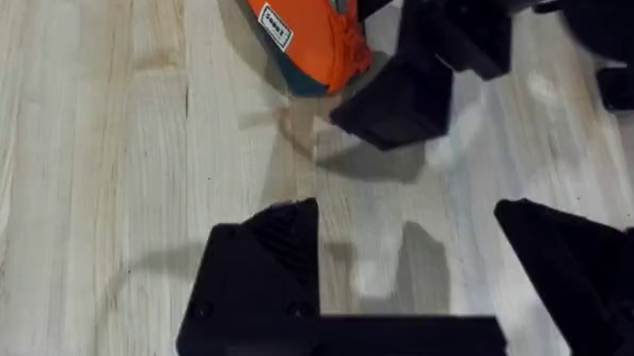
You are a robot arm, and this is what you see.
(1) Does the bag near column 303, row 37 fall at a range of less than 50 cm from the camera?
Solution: Yes
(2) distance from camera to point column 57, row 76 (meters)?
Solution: 0.341 m
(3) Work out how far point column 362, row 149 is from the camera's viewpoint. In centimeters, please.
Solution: 35.3 cm
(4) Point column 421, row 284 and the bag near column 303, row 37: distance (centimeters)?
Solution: 22.6 cm
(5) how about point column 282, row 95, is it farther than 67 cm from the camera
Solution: No
